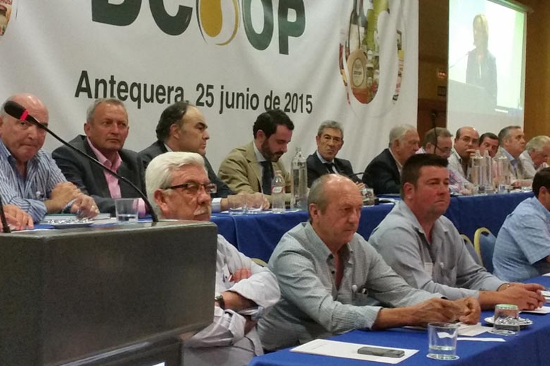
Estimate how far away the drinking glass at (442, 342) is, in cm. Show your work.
Edge pixels: (442, 323), (442, 360)
Real size ~ 8.8 cm
Apparent size = 360 - 323 = 37 px
Focal length ~ 940 px
Distance from the camera = focal length * real size / apparent size = 940 * 8.8 / 37 = 223.6 cm
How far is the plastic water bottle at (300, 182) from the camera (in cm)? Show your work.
Edge pixels: (298, 146), (301, 210)
Real size ~ 35.5 cm
Apparent size = sqrt((301 - 298)**2 + (210 - 146)**2) = 64 px
Distance from the camera = focal length * real size / apparent size = 940 * 35.5 / 64 = 521.4 cm
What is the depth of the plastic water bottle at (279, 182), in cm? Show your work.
Edge pixels: (278, 159), (276, 209)
Real size ~ 25.0 cm
Apparent size = sqrt((278 - 276)**2 + (209 - 159)**2) = 50 px
Distance from the camera = focal length * real size / apparent size = 940 * 25.0 / 50 = 470.0 cm
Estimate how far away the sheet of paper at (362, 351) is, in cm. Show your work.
Edge pixels: (299, 345), (410, 357)
Real size ~ 26.8 cm
Apparent size = sqrt((410 - 299)**2 + (357 - 345)**2) = 112 px
Distance from the camera = focal length * real size / apparent size = 940 * 26.8 / 112 = 224.9 cm
